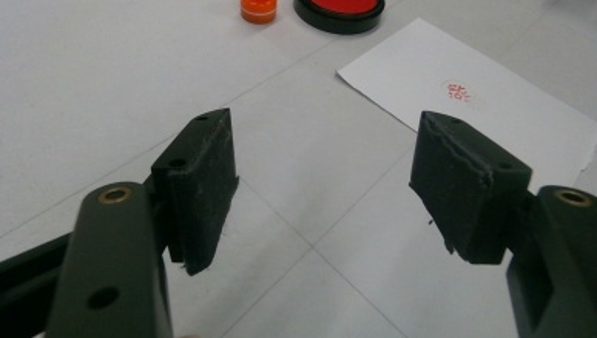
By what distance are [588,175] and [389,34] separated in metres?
0.153

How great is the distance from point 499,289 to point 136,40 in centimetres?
23.9

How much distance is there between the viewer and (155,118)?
6.87 inches

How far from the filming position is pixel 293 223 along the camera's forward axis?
151 mm

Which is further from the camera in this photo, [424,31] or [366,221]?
[424,31]

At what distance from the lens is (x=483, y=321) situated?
0.136 m

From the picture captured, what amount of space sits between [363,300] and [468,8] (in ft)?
0.872

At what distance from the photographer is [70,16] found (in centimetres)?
21.2

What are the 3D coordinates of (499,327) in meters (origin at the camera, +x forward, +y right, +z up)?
(0.135, 0.082, -0.065)

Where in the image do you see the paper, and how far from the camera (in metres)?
(517, 128), 0.203 metres

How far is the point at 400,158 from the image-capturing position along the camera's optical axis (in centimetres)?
17.9

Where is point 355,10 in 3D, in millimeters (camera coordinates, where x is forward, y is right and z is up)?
(236, 41, 113)

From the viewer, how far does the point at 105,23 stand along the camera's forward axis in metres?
0.212

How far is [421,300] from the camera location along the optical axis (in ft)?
0.453

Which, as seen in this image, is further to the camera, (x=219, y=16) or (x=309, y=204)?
(x=219, y=16)

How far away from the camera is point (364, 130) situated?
188mm

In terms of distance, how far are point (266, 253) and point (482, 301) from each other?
9.4 cm

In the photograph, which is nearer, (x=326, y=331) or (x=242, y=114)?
(x=326, y=331)
